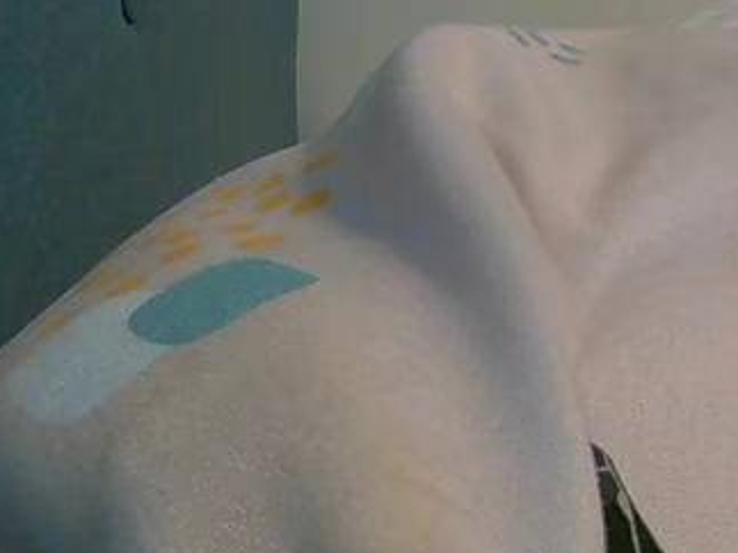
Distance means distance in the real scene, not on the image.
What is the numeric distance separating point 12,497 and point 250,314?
0.097 ft

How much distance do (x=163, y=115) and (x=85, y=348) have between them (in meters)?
0.446

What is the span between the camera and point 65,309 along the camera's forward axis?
12.4 centimetres

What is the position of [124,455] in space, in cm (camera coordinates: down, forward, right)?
(1.6, 8.5, -2.2)

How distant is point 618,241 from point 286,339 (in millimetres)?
53

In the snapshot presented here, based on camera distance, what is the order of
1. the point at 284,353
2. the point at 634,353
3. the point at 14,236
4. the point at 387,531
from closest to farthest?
1. the point at 387,531
2. the point at 284,353
3. the point at 634,353
4. the point at 14,236

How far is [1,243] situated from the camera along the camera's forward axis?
0.353m

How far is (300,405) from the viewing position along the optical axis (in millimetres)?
84

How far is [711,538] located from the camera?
0.106 m

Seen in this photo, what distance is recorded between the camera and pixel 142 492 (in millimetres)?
80

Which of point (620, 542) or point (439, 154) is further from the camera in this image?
point (439, 154)

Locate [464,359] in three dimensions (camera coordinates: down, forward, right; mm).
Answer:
(8, 93, 10)

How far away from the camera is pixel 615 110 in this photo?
0.157 metres

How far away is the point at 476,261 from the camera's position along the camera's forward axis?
0.344ft

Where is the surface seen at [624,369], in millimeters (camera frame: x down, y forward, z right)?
(12, 116, 32)

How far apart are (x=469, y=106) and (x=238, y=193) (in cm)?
3.7

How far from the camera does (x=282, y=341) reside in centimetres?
9.4

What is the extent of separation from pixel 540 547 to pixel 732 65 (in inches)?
4.90

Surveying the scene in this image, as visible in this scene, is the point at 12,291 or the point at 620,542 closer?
the point at 620,542

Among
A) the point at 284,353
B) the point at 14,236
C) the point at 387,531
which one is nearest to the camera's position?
the point at 387,531

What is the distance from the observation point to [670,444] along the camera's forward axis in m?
0.113

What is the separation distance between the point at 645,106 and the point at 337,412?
0.098 m
